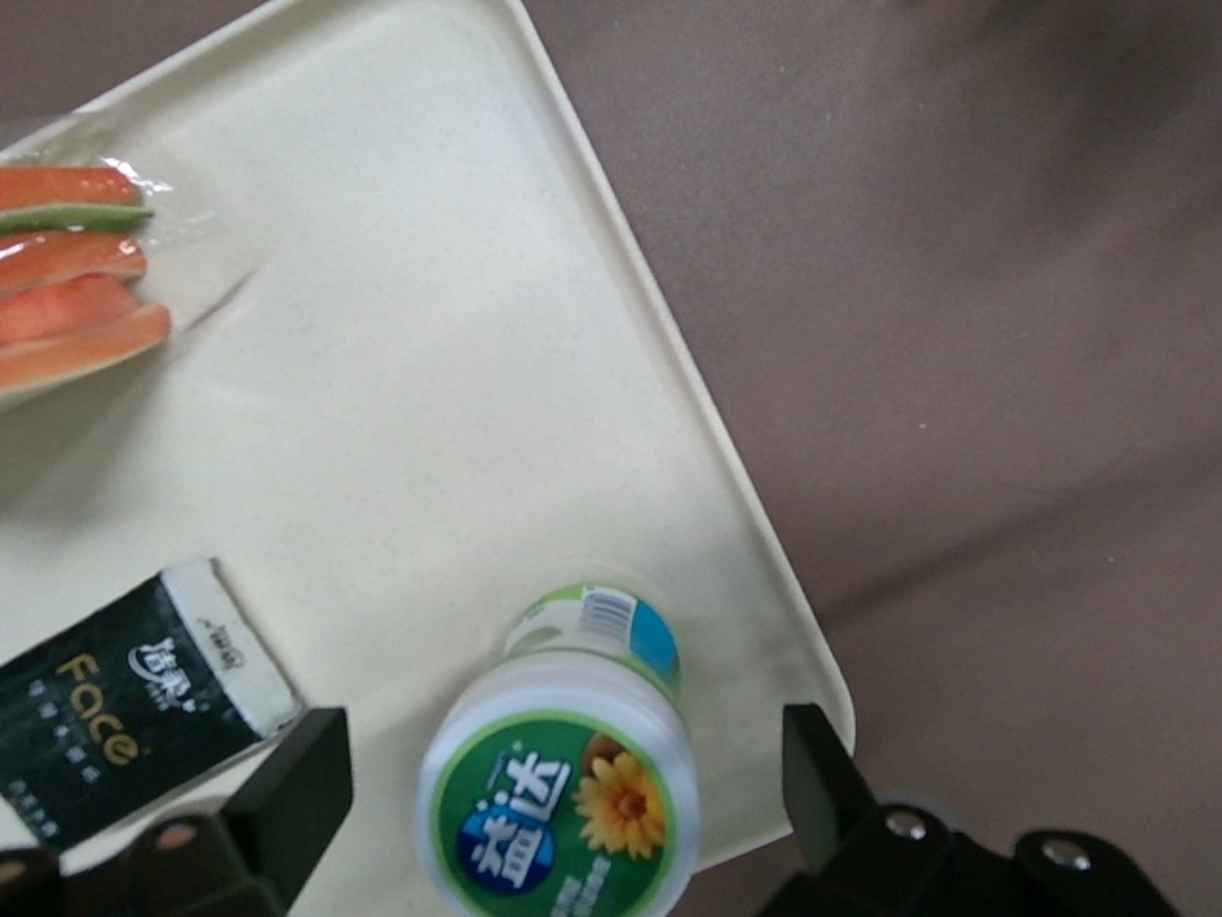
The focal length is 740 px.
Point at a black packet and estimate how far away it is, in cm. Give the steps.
Location: (126, 698)
Edge pixels: (76, 625), (176, 794)
Apparent size = √((176 - 76)² + (794 - 625)²) = 196 px
True size ≈ 5.3 cm
Distance = focal length × true size / apparent size = 740 × 5.3 / 196 = 20.0 cm
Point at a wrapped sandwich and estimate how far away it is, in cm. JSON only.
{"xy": [77, 268], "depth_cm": 19.0}
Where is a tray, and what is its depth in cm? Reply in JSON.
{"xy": [421, 381], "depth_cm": 21.0}
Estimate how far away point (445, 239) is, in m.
0.207
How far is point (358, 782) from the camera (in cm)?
22.2
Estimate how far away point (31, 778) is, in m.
0.197
